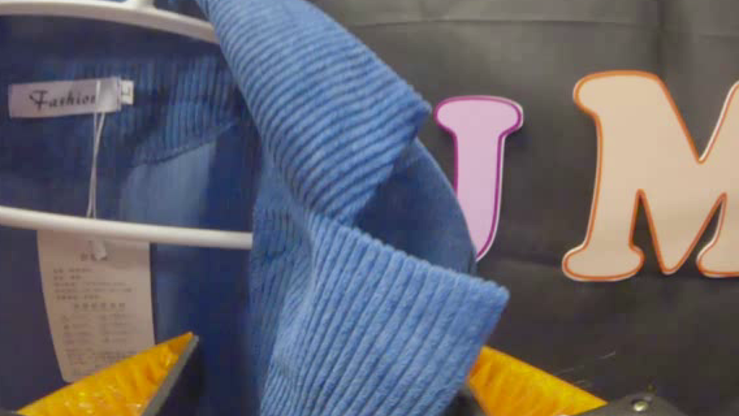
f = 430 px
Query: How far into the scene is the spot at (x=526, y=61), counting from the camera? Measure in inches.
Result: 20.6
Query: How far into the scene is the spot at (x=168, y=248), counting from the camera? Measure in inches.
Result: 5.9
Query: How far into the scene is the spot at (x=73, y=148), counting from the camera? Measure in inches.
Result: 5.0
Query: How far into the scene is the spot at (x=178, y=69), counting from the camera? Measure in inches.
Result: 5.9
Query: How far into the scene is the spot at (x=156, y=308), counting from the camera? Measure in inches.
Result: 5.9
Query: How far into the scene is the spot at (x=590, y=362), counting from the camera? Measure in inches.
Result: 20.1
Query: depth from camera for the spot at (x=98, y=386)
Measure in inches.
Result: 3.6
